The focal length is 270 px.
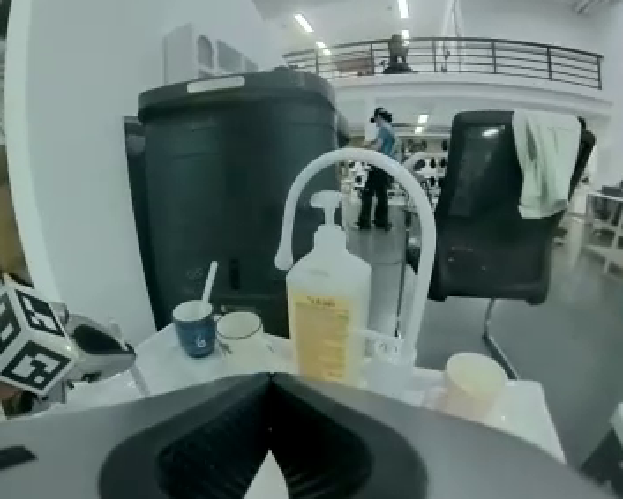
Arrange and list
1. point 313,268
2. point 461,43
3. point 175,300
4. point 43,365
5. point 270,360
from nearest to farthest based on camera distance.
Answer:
point 43,365
point 313,268
point 270,360
point 175,300
point 461,43

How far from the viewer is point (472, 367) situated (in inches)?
12.62

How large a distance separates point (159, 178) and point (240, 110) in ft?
0.920

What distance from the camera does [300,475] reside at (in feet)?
0.277

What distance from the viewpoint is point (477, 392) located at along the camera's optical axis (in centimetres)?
28.2

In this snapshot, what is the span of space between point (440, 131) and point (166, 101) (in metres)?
5.864

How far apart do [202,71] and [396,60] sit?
15.956ft

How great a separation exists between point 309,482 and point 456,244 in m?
0.932

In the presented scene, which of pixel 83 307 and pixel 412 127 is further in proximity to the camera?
pixel 412 127

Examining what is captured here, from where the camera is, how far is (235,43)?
2.101 metres

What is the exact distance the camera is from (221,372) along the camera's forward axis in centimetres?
42.8

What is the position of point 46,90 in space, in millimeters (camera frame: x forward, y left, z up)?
(329, 519, 324)

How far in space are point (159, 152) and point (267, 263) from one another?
0.406m

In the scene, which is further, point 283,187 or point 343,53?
point 343,53

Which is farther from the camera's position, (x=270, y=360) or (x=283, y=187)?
(x=283, y=187)

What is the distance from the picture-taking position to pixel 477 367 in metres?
0.319

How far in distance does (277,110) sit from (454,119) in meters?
0.479

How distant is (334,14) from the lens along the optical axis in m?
4.446

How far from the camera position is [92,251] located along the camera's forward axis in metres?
0.494

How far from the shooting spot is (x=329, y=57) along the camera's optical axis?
196.17 inches

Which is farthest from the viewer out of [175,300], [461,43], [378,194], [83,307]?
[461,43]

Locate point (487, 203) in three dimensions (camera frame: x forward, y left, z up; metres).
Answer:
(0.781, -0.564, 0.142)

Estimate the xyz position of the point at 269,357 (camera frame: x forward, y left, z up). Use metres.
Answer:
(0.421, 0.067, -0.179)
